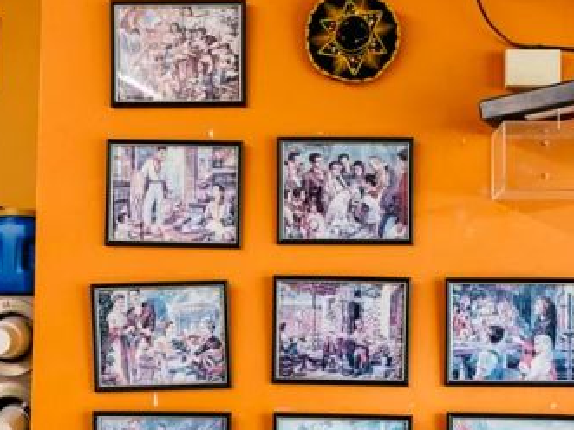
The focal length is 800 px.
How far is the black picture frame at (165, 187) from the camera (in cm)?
207.6
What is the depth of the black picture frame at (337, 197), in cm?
206.2
